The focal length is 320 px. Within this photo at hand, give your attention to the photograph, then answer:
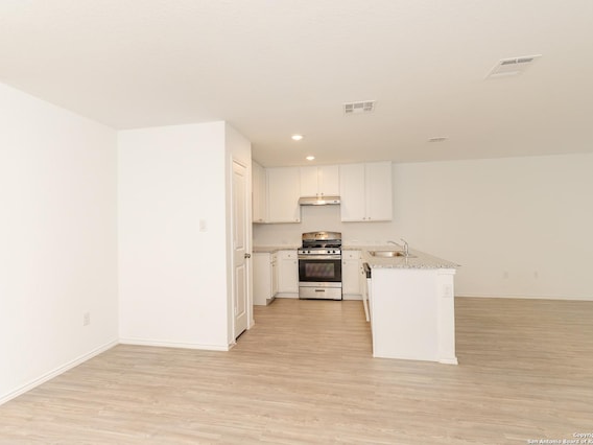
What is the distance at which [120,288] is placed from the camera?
361 cm

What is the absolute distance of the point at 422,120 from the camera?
360 cm

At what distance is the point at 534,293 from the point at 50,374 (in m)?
6.95

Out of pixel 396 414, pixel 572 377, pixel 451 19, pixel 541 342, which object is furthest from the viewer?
pixel 541 342

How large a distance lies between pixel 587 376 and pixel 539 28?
2.77m

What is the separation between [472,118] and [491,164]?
8.98 ft

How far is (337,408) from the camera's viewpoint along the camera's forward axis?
2.29 m

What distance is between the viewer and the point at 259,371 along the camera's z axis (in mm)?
2888

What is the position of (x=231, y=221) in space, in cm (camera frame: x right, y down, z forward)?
(-73, -1, 355)

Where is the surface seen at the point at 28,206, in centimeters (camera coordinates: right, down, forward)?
(-224, -14, 259)

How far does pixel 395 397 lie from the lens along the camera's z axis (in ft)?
8.07

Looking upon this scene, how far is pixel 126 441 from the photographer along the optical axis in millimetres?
1919

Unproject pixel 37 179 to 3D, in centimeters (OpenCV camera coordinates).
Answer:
(-224, -37, 267)

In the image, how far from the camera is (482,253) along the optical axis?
19.4ft

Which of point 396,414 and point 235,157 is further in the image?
point 235,157

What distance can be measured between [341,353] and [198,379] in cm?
143

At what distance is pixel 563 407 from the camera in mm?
2326

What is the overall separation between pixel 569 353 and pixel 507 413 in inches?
64.6

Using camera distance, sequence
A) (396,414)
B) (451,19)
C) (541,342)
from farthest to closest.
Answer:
(541,342)
(396,414)
(451,19)

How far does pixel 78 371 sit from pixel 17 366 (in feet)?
1.71

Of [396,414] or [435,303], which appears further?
[435,303]

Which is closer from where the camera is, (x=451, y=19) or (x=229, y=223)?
(x=451, y=19)

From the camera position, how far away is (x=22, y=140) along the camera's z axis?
254 centimetres
